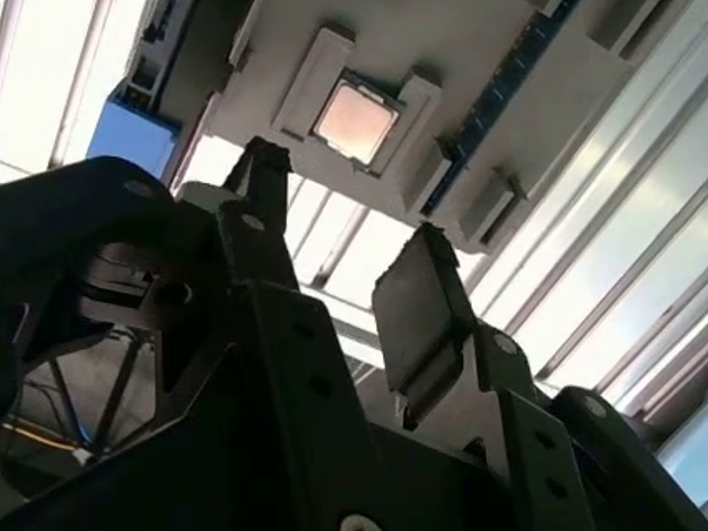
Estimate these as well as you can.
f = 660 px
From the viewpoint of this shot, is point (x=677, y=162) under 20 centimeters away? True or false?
false
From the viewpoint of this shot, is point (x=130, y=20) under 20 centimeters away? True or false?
false
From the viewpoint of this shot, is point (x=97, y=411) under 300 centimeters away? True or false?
true
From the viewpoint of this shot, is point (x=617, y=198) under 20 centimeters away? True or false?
false
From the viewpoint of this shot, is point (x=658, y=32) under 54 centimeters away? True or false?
true
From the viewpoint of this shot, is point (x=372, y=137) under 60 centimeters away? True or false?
true
